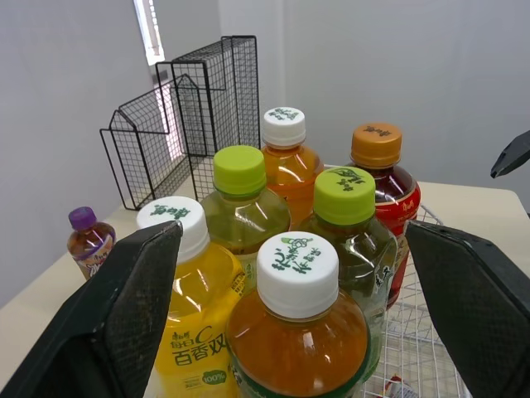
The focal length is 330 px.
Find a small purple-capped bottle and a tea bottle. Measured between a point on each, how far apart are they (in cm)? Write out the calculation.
Small purple-capped bottle: at (87, 241), depth ≈ 42.0 cm
Tea bottle: at (296, 332), depth ≈ 12.3 cm
Offset across the image ≈ 24.3 cm
Depth offset = 42.0 − 12.3 = 29.7 cm
Total distance = √(offset across the image² + depth offset²) = √(24.3² + 29.7²) = 38.4 cm
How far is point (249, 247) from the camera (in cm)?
18.6
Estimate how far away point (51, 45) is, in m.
0.618
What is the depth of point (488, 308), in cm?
6.5
